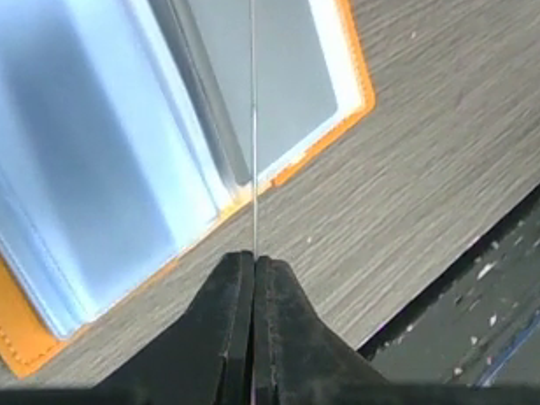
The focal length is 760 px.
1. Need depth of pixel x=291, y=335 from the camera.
0.099 meters
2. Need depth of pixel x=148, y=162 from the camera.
0.217 meters
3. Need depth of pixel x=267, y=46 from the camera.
0.237 meters
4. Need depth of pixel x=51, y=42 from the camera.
0.192 meters
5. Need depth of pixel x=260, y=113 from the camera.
0.241 meters
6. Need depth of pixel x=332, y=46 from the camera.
0.255 meters
